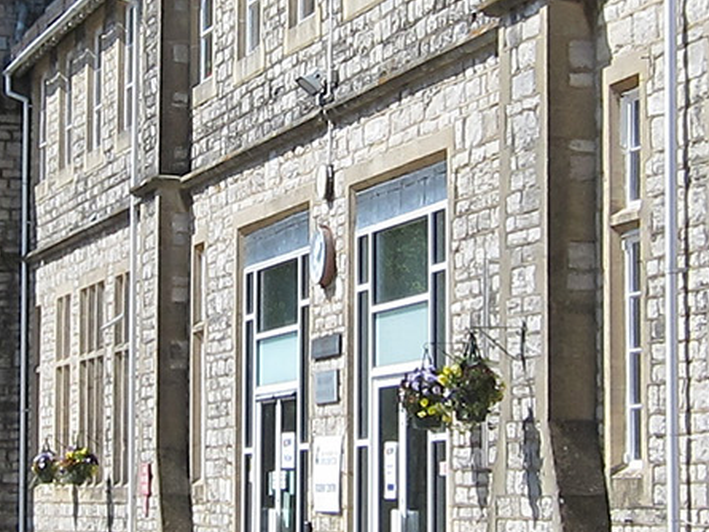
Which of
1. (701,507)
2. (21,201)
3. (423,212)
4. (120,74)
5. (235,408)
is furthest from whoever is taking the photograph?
(21,201)

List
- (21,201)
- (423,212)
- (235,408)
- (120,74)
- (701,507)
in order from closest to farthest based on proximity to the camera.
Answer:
(701,507) < (423,212) < (235,408) < (120,74) < (21,201)

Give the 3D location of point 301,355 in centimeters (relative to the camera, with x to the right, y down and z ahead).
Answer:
(-40, 68, 1949)

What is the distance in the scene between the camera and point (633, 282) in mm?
13467

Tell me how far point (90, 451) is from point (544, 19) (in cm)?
1272

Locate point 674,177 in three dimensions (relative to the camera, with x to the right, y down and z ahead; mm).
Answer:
(1552, -437, 12755)

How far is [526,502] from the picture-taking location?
14115mm

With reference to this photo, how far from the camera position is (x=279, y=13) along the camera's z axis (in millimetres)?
20128

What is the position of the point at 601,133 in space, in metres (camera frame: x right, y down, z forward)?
(1.29, -0.70, 13.67)

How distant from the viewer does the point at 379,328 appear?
17.7m

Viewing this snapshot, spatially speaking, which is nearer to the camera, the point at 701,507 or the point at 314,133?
the point at 701,507

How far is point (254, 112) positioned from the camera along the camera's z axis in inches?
816

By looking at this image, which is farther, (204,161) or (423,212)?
(204,161)

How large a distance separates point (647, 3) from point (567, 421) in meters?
2.23

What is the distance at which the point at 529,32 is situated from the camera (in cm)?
1401

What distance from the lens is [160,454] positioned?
74.6 ft

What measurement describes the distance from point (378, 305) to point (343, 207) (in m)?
0.91

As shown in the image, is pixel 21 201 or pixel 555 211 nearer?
pixel 555 211

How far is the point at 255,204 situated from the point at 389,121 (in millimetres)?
3734

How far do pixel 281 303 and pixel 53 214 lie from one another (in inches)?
334

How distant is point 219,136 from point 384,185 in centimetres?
455

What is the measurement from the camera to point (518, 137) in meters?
14.1

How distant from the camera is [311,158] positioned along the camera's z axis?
751 inches
